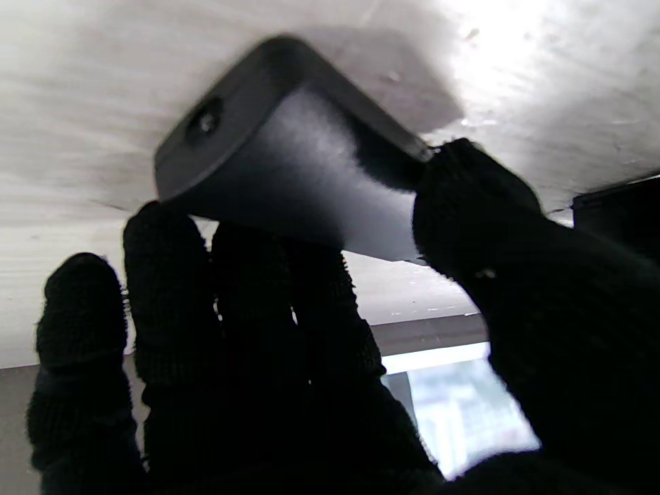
How far does the spot at (390,141) lie from the point of view of this shot?
=> About 73 mm
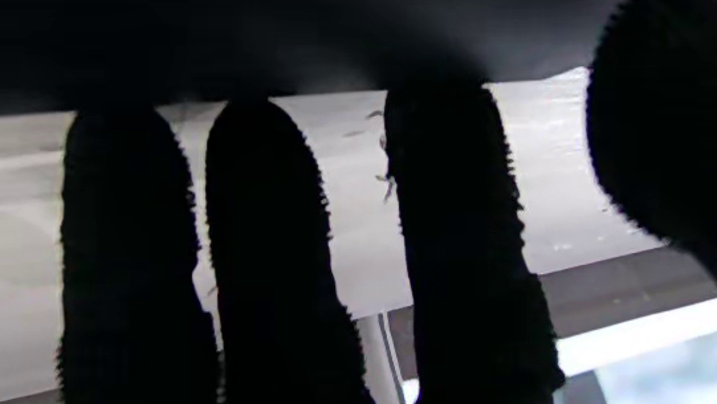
How far does the spot at (92,175) lie from the point of view of this shot?
=> About 95 mm
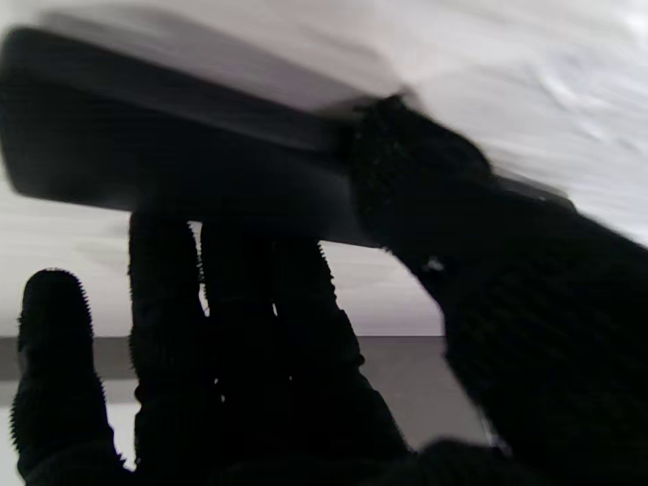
How far does the spot at (619,65) lie from the point of view of this shot?
=> About 75 mm
